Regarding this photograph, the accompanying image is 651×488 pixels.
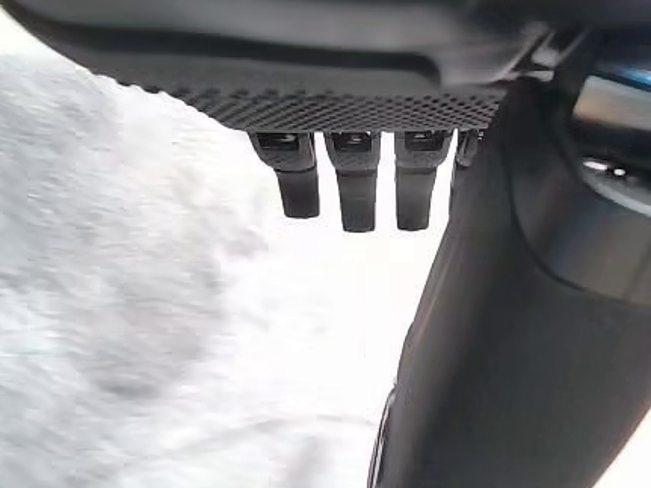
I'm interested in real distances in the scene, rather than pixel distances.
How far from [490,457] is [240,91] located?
6.3 cm

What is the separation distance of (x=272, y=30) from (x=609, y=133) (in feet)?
0.13

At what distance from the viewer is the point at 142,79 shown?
68 mm

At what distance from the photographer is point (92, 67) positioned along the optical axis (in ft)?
0.22

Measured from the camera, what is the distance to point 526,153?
46mm

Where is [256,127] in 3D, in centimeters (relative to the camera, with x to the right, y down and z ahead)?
(-1.4, -2.3, 9.7)

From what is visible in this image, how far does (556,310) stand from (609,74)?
25mm

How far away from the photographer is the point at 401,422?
6.6cm

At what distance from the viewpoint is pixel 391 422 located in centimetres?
7.1

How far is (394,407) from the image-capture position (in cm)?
7.1

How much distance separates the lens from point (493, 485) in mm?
61

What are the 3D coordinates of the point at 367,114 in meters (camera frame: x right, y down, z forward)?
(0.008, -0.024, 0.084)

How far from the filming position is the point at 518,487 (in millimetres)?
60

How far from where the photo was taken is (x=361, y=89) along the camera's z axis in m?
0.07

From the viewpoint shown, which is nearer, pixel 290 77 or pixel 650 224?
pixel 650 224

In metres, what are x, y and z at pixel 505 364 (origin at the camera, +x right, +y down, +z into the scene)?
(0.020, 0.014, 0.050)

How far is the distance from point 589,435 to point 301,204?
5.11 inches

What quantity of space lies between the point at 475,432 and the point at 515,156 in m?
0.04

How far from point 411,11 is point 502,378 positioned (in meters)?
0.04
